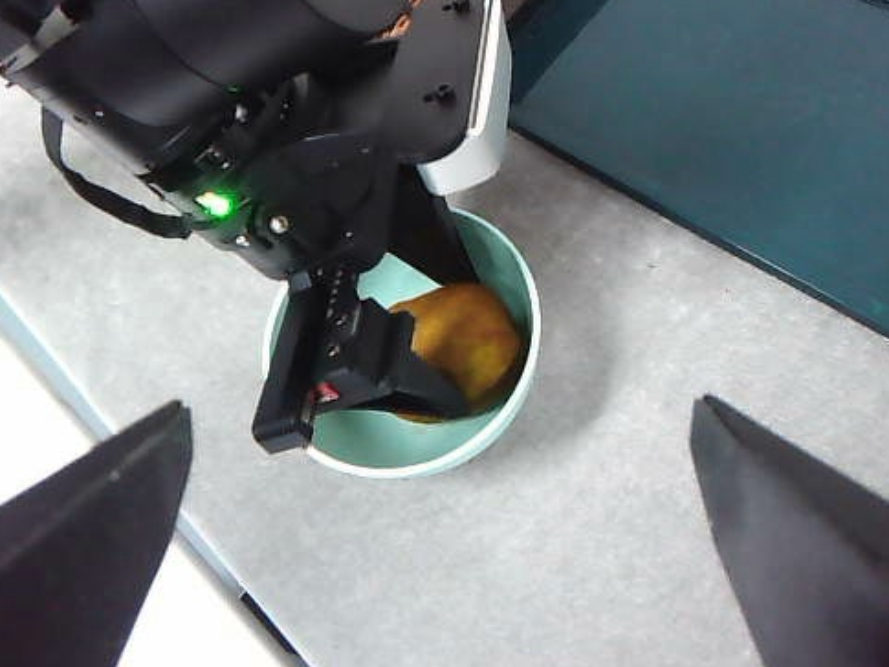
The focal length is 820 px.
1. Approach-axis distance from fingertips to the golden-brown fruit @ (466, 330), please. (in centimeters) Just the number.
19
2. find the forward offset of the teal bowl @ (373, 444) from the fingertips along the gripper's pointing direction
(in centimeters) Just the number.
19
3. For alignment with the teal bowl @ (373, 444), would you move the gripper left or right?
left
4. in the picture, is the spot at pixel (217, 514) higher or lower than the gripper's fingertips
lower
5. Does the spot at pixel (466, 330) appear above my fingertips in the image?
yes
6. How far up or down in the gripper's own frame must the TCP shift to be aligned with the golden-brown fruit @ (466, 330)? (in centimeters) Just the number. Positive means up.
-9
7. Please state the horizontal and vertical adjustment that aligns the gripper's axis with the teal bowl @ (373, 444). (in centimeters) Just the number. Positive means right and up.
[-3, -14]
